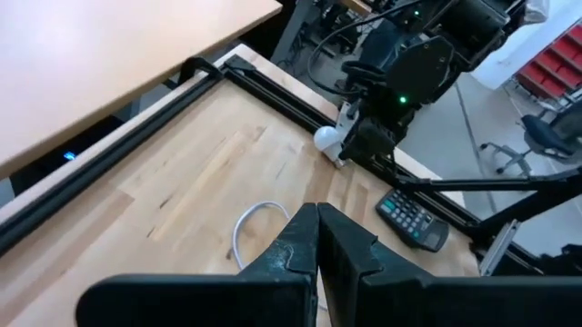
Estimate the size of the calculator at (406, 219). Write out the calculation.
Real size ≈ 15.1 cm
Edge pixels: (380, 201), (442, 245)
Size in pixels = sqrt((442 - 380)^2 + (245 - 201)^2) = 76 px
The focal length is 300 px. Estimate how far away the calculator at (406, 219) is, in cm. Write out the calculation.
Distance = focal length * real size / size in pixels = 300 * 15.1 / 76 = 59.6 cm
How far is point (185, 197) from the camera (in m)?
0.441
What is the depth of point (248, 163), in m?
0.546
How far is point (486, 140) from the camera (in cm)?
398.5
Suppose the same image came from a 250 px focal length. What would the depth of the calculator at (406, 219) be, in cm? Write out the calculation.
Distance = focal length * real size / size in pixels = 250 * 15.1 / 76 = 49.7 cm
